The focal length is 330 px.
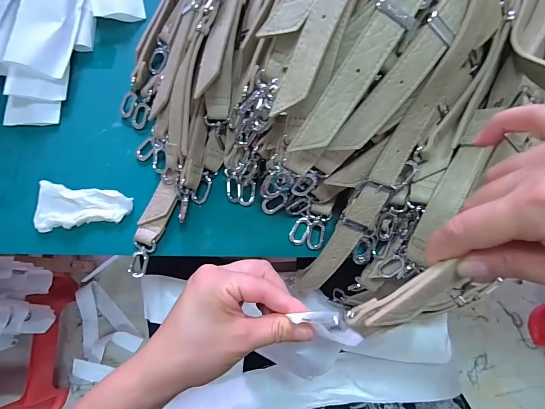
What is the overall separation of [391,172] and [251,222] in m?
0.14

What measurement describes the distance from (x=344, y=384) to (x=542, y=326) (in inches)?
39.02

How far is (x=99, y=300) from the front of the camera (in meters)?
1.03

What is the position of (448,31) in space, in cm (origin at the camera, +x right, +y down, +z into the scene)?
(12.2, -12.0, 22.8)

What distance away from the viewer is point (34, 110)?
358 mm

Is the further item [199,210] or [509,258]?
[199,210]

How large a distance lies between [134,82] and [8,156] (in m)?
0.15

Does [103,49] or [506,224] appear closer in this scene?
[506,224]

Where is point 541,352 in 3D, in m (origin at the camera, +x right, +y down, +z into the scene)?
(0.822, 0.454, 1.003)

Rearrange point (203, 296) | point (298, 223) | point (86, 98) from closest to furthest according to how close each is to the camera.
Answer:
1. point (203, 296)
2. point (298, 223)
3. point (86, 98)

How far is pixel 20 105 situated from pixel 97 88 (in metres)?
0.08

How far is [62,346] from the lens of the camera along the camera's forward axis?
3.292ft

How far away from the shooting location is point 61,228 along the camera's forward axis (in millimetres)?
337

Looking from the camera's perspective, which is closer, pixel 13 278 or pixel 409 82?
pixel 409 82

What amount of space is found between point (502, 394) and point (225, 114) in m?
1.17

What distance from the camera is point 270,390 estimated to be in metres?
0.37

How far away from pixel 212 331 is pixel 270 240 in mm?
138

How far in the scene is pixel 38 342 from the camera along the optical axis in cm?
86.0

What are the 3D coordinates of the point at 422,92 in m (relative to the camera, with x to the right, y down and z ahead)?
(0.114, -0.085, 0.248)

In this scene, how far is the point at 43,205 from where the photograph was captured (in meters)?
0.34

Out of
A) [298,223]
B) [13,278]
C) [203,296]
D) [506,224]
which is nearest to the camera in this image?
[506,224]

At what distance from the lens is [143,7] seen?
0.40 m

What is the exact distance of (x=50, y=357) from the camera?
88.4 cm
